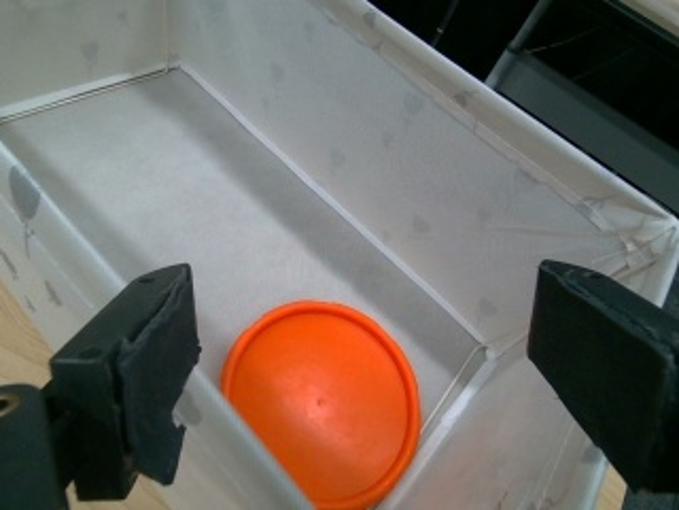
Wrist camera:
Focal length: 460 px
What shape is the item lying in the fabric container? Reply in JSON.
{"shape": "round"}
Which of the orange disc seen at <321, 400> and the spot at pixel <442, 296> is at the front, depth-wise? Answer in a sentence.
Checking the orange disc seen at <321, 400> against the spot at pixel <442, 296>, the one with less depth is the orange disc seen at <321, 400>.
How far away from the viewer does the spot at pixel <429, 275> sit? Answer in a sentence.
The z-distance from the camera to the spot at pixel <429, 275> is 16.9 inches.
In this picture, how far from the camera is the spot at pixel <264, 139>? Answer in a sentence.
The range from the camera to the spot at pixel <264, 139> is 19.0 inches.
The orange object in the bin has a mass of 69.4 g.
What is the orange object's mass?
The orange object's mass is 69.4 g.
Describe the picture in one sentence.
Two dark gripper fingers are held over a pale fabric bin with a faint balloon-like print, which holds a round orange disc.
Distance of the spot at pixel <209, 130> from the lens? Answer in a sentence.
From the lens, the spot at pixel <209, 130> is about 18.4 inches away.
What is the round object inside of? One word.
Bin
